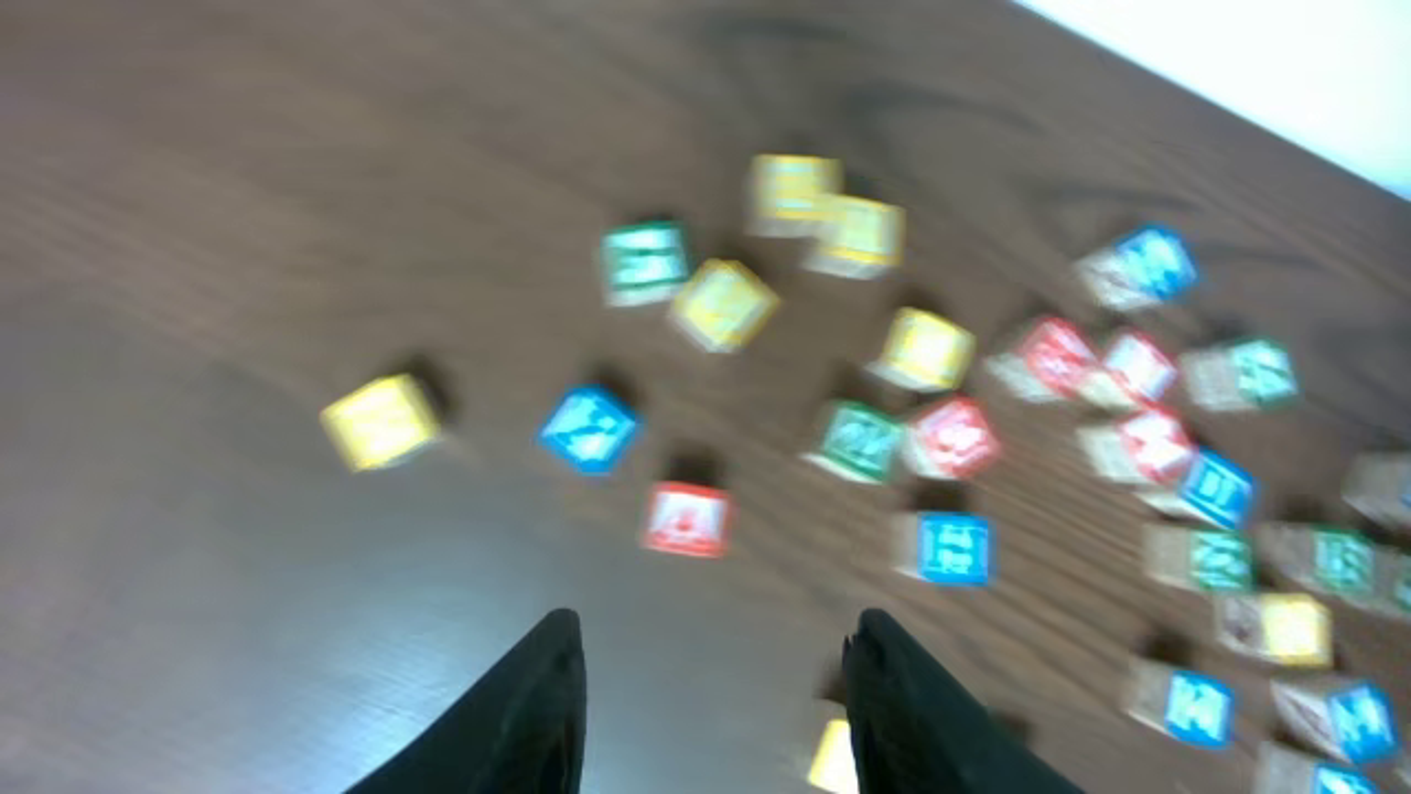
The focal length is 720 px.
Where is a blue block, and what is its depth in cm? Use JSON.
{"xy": [589, 428], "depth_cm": 31.5}
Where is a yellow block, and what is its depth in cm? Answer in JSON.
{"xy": [929, 342], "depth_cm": 34.1}
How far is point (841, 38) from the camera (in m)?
0.384
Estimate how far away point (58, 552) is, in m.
0.307
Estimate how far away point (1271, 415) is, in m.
0.401
